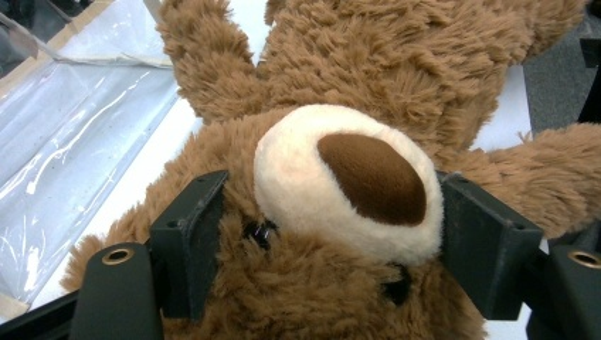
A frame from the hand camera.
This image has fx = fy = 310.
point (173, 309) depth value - 7 cm.
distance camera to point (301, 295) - 8 cm.
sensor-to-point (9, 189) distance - 26 cm.
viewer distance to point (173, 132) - 27 cm.
